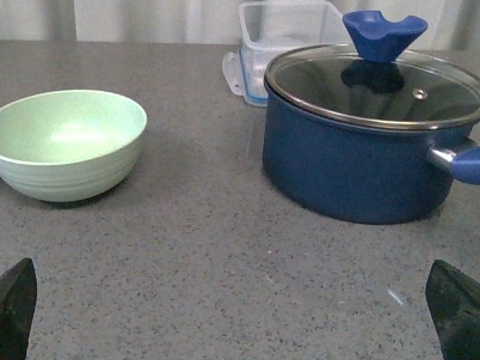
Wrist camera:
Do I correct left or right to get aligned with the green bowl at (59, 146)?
left
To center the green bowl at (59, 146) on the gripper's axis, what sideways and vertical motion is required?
left 12.6 cm / down 14.0 cm
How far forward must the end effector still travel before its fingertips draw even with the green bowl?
32.0 cm
